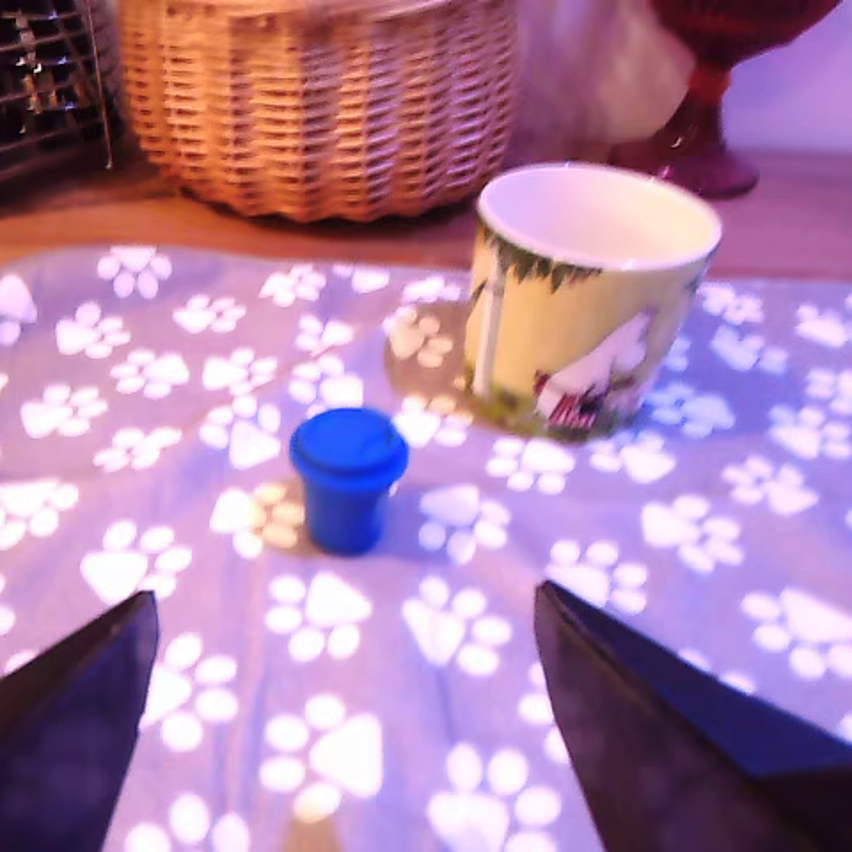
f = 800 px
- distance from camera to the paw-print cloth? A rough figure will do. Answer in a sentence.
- Along the camera's viewing axis, the paw-print cloth is 243mm out.
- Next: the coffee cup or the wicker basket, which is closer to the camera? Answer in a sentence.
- Looking at the coffee cup and the wicker basket, what sits nearer the lens is the coffee cup.
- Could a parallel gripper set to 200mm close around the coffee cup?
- yes
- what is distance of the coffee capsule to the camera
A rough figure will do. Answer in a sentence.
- Seen from the camera, the coffee capsule lies at a depth of 231mm.
